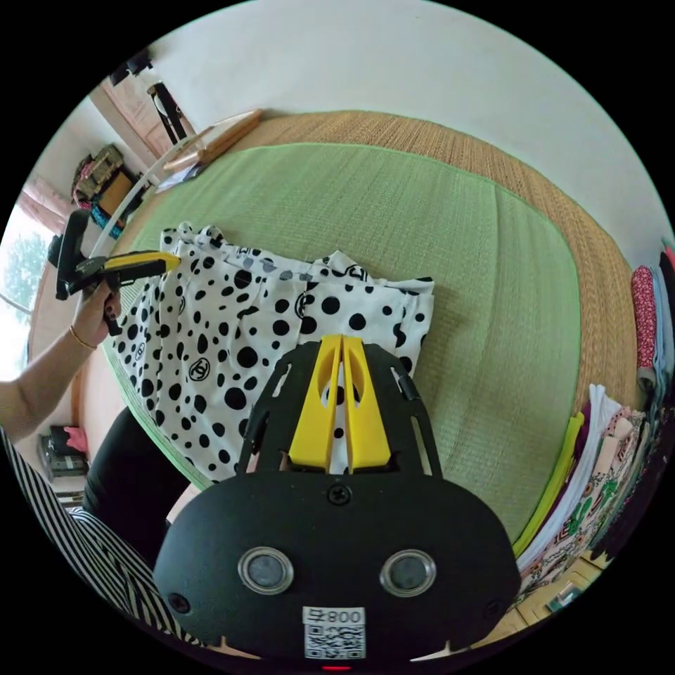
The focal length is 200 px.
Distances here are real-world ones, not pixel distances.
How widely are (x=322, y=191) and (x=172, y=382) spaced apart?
454 mm

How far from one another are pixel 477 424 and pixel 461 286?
0.630 ft

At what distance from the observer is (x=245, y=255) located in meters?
0.293

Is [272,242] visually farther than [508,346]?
Yes

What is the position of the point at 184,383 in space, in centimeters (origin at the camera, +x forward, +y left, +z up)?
(27.2, 26.3, -6.6)

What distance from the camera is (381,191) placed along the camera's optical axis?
29.9cm

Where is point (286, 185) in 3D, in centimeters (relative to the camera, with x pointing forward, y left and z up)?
(33.5, 11.1, 34.1)

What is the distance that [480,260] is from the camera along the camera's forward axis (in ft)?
0.810

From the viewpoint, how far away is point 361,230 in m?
0.287

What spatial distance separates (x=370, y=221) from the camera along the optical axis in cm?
28.8

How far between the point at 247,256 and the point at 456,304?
333 millimetres

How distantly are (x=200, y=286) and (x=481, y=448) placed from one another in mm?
514

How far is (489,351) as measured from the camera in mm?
221

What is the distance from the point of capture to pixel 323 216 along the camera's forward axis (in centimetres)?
30.2

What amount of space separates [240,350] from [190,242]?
0.287 meters

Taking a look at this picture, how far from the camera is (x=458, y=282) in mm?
247

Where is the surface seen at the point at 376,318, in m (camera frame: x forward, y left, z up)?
(0.234, -0.047, 0.031)

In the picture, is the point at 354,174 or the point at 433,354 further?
the point at 354,174

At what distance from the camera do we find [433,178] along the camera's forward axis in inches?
11.49

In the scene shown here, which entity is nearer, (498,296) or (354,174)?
(498,296)

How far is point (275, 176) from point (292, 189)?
0.091m
